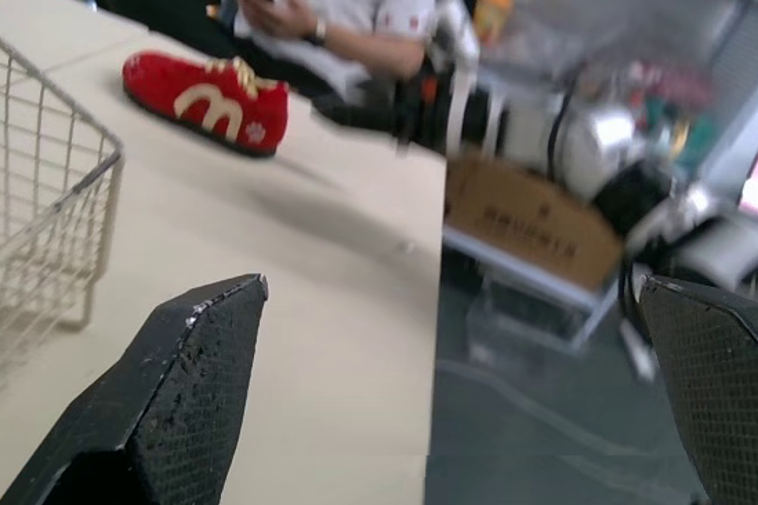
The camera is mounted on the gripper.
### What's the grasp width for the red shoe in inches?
That'd be about 2.7 inches.

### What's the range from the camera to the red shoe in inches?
18.4 inches from the camera.

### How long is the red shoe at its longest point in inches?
5.7 inches or so.

